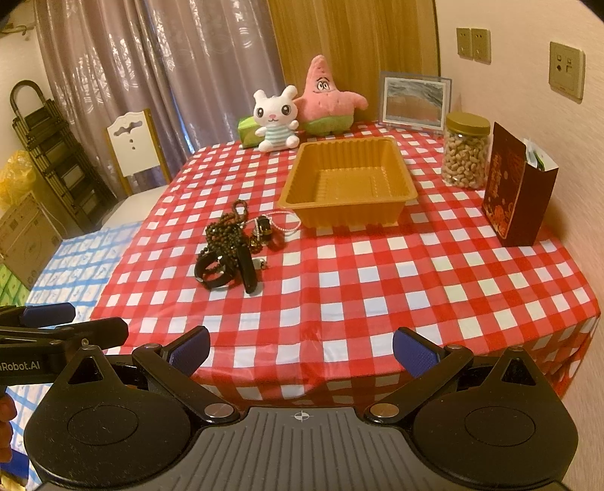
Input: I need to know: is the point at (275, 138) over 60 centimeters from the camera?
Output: Yes
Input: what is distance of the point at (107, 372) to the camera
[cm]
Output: Around 6.2 centimeters.
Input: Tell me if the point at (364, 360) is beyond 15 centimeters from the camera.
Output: Yes
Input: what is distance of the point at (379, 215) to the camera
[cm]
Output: Around 42.7 centimeters.
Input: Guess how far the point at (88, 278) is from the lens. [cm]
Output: Estimated at 94.6 centimeters.
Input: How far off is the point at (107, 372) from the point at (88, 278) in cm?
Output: Looks like 122.7 centimeters.
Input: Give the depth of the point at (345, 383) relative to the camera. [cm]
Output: Close to 28.4 centimeters.
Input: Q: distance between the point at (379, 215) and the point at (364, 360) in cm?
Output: About 23.4 centimeters.
